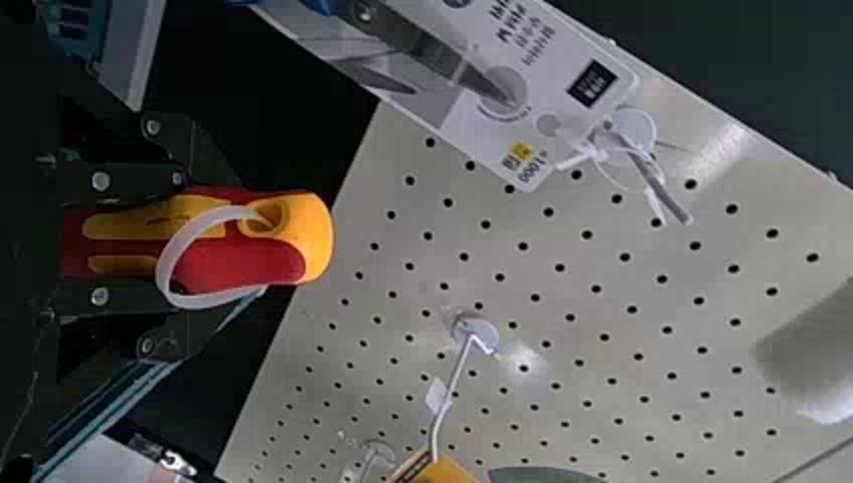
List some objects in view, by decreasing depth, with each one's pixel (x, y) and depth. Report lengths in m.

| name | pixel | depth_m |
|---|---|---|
| white pegboard hook | [377, 453] | 0.411 |
| white pegboard hook | [469, 331] | 0.323 |
| white perforated pegboard | [626, 339] | 0.307 |
| white cable tie | [467, 53] | 0.175 |

